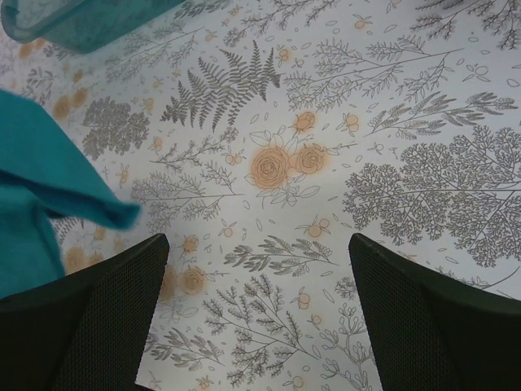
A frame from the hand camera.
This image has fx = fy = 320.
Increasing the gripper's distance from the translucent teal tub located at [82, 26] requires a lateral move to the right.
Left/right direction to push the floral table cover located at [272, 129] to the translucent teal tub located at [82, 26]: left.
In this shot, the vertical image direction of the translucent teal tub located at [82, 26] with respect to the floral table cover located at [272, 129] is up.
